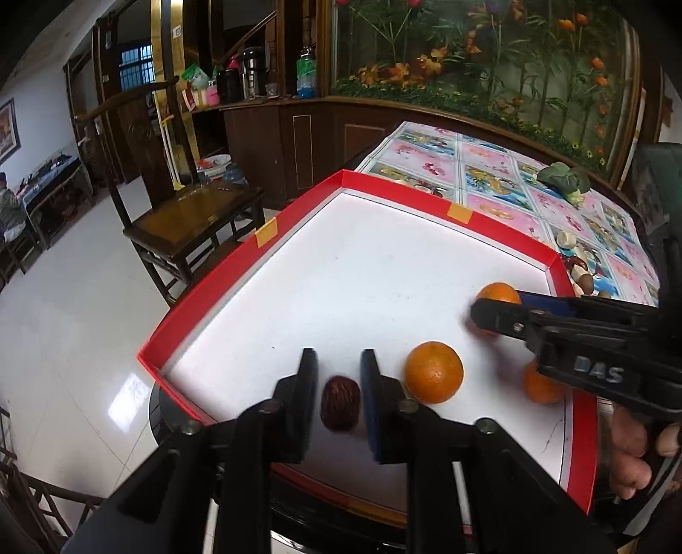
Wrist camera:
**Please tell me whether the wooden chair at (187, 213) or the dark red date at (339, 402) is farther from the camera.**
I'd go with the wooden chair.

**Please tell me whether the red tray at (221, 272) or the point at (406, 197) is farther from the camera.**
I'd go with the point at (406, 197).

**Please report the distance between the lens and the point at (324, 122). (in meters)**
The camera is 1.278 m from the point at (324, 122).

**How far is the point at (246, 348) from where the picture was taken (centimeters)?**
15.3 cm from the camera.

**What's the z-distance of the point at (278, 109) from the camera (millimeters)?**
It's roughly 1149 mm from the lens.

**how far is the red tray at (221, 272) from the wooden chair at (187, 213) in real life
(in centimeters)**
My estimate is 81.2 cm.

